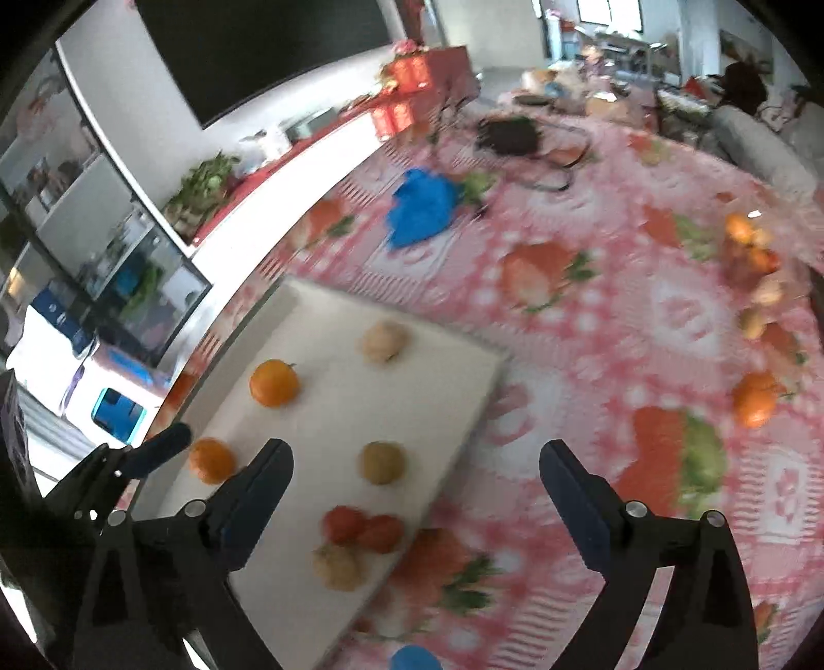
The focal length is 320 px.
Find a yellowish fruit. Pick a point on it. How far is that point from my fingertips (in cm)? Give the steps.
Where the fingertips would meet: at (418, 439), depth ≈ 12.9 cm
Yellowish fruit: at (381, 462), depth ≈ 16.8 cm
Forward = object depth - fingertip depth = 16.8 - 12.9 = 3.9 cm
Right of the fingertips ≈ -2.0 cm
Down from the fingertips ≈ 2.4 cm
Total distance = sqrt(forward^2 + right^2 + down^2) = sqrt(3.9^2 + (-2.0)^2 + 2.4^2) = 5.0 cm
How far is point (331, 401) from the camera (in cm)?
21.9
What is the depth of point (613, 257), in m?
0.228
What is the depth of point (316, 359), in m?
0.241
